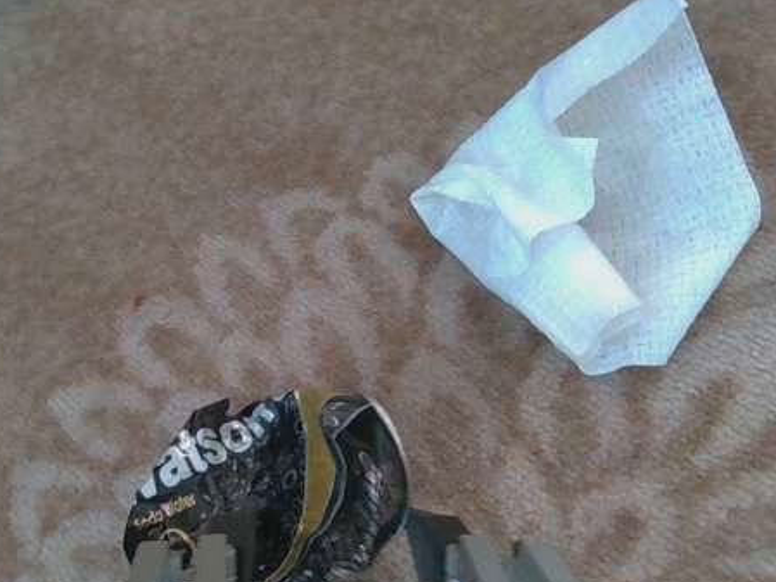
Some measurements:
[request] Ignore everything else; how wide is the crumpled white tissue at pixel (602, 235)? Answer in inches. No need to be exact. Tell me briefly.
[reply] The crumpled white tissue at pixel (602, 235) is roughly 4in across.
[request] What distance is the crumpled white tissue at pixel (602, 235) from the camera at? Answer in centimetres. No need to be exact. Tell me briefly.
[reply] The camera is separated from the crumpled white tissue at pixel (602, 235) by 25cm.
